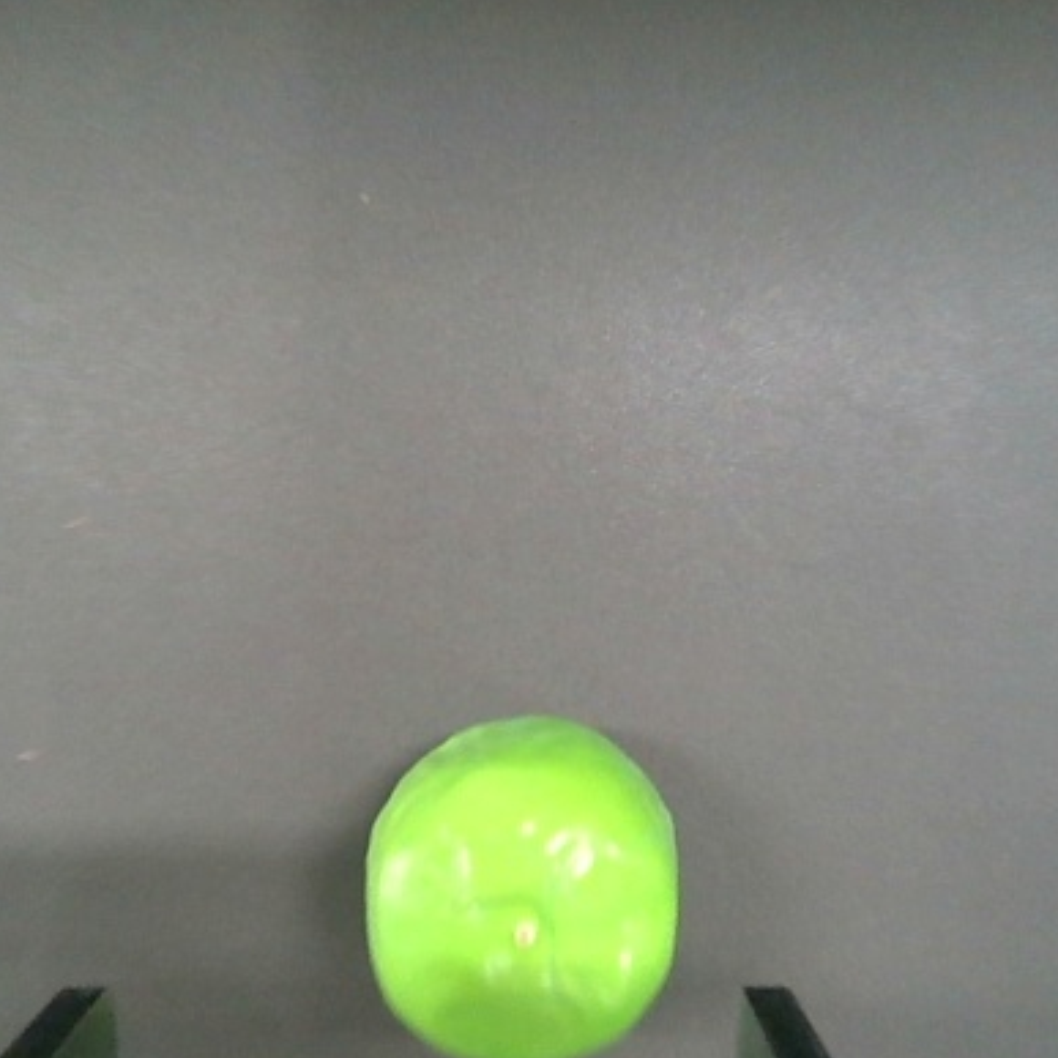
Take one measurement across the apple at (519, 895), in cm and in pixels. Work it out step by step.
Actual size ≈ 6.7 cm
Edge pixels: (364, 895), (679, 895)
Apparent size = 679 - 364 = 315 px
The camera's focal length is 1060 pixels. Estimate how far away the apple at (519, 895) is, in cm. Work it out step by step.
Depth = focal length · actual size / apparent size = 1060 · 6.7 / 315 = 22.5 cm
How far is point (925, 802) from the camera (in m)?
0.279
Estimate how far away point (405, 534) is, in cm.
27.9
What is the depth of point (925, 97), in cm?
27.6
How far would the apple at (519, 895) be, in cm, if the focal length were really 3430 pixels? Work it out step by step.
Depth = focal length · actual size / apparent size = 3430 · 6.7 / 315 = 73.0 cm
